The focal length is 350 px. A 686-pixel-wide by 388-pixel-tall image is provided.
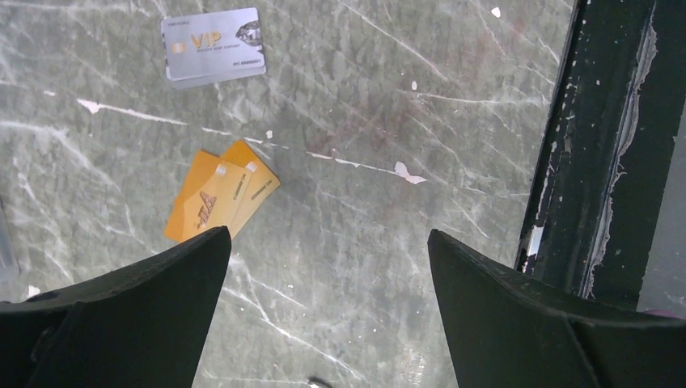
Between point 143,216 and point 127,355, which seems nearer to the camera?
point 127,355

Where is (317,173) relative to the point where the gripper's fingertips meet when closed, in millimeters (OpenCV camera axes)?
(-17, -39, 177)

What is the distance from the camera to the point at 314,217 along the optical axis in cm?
32.7

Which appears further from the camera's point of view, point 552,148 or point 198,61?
point 552,148

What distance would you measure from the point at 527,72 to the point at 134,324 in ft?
1.214

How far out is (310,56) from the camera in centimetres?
32.3

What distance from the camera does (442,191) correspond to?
1.089 feet

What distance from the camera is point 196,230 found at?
32.0cm

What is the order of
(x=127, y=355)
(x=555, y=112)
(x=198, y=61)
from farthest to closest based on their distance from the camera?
(x=555, y=112) → (x=198, y=61) → (x=127, y=355)

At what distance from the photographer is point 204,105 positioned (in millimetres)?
320

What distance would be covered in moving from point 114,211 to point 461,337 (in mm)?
324

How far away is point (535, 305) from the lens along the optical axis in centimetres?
7.3

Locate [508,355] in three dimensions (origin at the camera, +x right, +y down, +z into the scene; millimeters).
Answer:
(38, 36, 79)

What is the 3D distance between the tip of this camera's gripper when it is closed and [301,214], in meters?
0.180

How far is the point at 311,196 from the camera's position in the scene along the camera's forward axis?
1.070ft

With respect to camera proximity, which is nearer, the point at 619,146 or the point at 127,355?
the point at 127,355

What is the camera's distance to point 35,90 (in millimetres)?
313

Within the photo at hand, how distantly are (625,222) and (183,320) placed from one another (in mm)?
396

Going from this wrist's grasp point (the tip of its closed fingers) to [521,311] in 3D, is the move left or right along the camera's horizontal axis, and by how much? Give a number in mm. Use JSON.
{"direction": "right", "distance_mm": 44}

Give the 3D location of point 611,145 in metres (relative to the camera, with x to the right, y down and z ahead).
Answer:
(0.263, -0.050, 0.337)

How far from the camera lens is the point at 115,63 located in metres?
0.316

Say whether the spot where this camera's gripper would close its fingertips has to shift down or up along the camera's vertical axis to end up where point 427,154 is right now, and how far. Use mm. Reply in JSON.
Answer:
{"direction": "up", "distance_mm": 57}

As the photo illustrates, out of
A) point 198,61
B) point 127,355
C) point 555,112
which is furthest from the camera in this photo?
point 555,112

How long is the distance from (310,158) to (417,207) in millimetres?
111

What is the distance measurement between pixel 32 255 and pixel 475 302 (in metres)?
0.388

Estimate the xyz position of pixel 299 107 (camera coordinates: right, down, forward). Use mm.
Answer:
(-39, -83, 324)

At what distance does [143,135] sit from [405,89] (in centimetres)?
24.6
